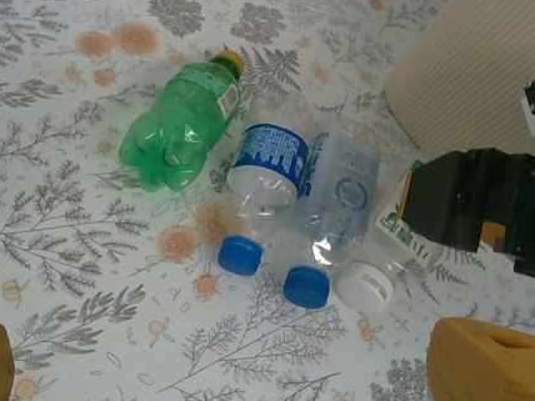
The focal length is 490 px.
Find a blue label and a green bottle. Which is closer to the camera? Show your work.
Blue label: at (271, 146), depth ~ 37.9 cm
Green bottle: at (166, 144), depth ~ 34.3 cm
Comparison: 34.3 < 37.9
Answer: green bottle
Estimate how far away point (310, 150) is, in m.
0.403
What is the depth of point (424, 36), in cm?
47.8
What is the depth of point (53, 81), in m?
0.414
